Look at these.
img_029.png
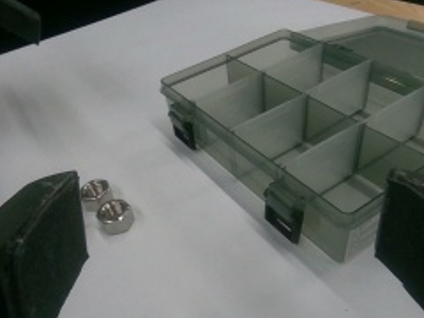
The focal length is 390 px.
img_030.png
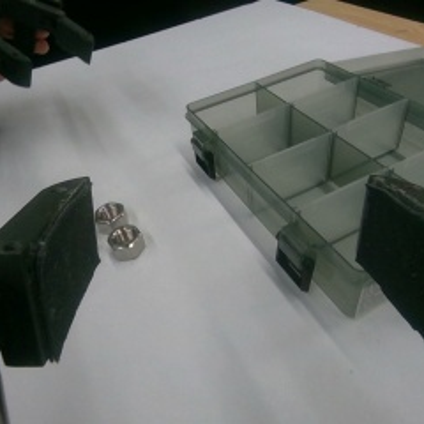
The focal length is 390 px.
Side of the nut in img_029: left.
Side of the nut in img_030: left.
